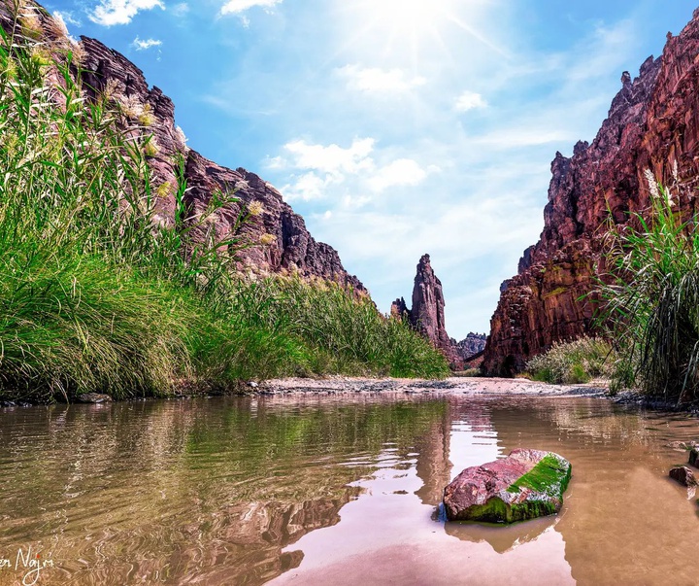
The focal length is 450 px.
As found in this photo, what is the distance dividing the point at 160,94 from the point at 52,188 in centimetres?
6051

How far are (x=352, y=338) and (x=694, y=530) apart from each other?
467 inches

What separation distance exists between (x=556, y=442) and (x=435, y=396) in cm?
463

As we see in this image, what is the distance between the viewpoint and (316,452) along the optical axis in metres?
2.21

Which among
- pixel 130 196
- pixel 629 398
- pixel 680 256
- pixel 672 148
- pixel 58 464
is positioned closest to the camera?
pixel 58 464

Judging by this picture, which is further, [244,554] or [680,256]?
[680,256]

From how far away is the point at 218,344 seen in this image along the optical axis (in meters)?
6.56

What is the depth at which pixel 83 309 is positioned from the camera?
13.9 feet

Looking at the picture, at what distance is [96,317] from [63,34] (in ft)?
10.8

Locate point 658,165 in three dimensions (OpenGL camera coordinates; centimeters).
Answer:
(2073, 853, -2989)

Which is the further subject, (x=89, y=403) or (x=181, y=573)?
(x=89, y=403)

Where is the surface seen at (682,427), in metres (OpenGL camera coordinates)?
(2.17, -0.87, -2.90)

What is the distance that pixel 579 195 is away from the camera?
235 ft

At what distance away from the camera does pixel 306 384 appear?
849 cm

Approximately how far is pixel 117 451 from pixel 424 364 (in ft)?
45.2

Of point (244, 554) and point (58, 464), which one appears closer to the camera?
point (244, 554)

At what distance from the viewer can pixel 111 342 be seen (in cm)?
482

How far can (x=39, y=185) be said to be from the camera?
187 inches

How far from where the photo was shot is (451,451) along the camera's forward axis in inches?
87.9

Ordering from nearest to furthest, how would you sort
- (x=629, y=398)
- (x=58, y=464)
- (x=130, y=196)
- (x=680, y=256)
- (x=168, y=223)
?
1. (x=58, y=464)
2. (x=680, y=256)
3. (x=629, y=398)
4. (x=130, y=196)
5. (x=168, y=223)

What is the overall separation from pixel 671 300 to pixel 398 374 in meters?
10.4

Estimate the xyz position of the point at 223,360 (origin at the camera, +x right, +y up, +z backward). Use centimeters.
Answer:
(-190, -101, -672)

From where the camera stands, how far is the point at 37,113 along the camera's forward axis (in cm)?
484
